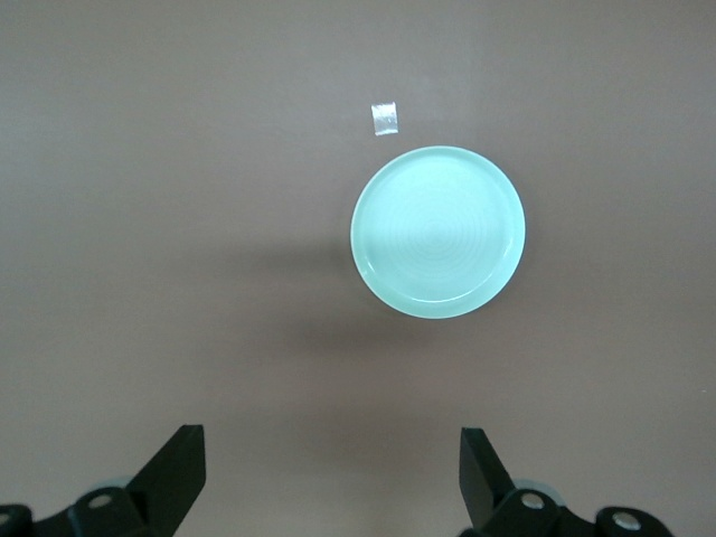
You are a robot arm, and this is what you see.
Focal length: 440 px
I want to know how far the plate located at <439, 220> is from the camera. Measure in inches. approximately 18.5 inches
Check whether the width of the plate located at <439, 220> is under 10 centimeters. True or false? false
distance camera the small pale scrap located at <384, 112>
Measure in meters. approximately 0.445 meters
